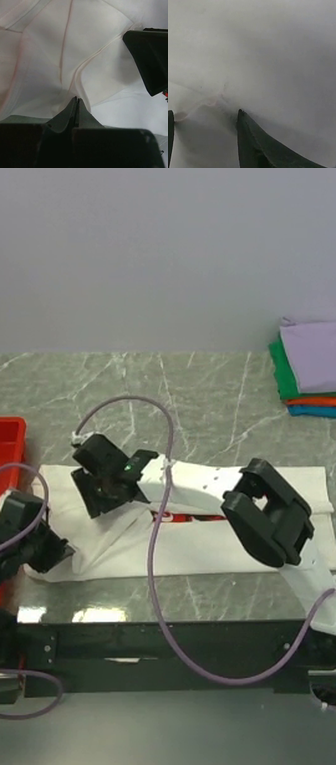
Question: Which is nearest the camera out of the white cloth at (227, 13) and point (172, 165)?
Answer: The white cloth at (227, 13).

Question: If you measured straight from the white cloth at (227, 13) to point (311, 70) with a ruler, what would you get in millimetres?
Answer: 54 mm.

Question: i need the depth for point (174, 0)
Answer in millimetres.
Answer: 137 mm.

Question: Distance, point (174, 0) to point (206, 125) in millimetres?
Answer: 73 mm.

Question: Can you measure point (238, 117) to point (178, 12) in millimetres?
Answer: 66 mm.

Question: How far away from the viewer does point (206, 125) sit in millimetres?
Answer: 151 mm.

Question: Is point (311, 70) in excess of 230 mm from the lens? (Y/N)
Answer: N.

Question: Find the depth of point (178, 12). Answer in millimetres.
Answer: 138 mm.

